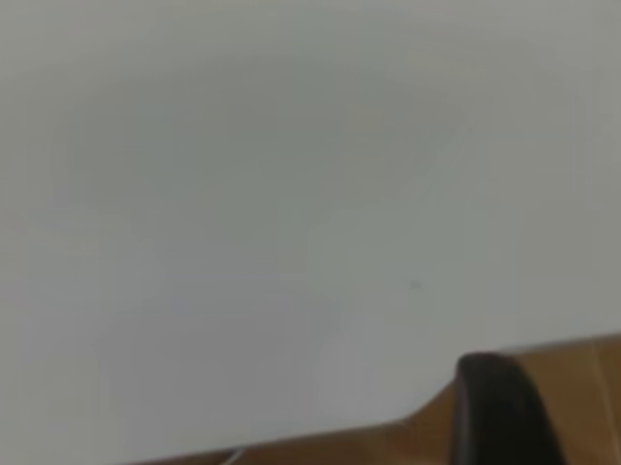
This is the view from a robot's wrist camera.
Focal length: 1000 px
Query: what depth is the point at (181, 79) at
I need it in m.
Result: Its depth is about 0.47 metres.
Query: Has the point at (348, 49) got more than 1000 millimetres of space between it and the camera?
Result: nope
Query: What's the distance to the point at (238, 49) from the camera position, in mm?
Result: Depth: 474 millimetres.
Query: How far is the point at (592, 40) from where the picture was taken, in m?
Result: 0.48 metres, roughly.
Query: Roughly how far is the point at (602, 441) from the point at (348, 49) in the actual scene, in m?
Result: Looks like 0.96 metres.
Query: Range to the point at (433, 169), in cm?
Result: Somewhere near 46 centimetres.
